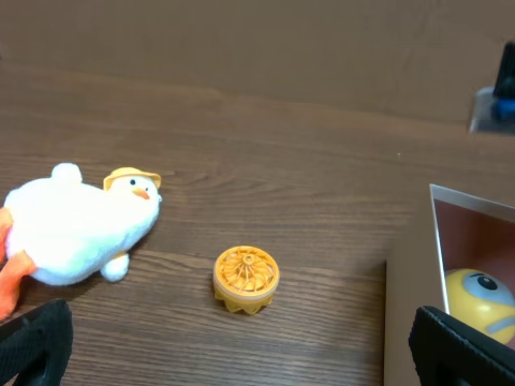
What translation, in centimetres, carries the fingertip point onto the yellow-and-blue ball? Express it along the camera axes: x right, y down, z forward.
(16.5, 4.0, 14.2)
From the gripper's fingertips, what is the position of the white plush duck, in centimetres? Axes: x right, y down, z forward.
(-11.9, -1.2, 14.0)
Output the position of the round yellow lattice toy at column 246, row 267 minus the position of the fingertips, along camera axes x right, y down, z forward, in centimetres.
(0.3, 2.4, 18.0)
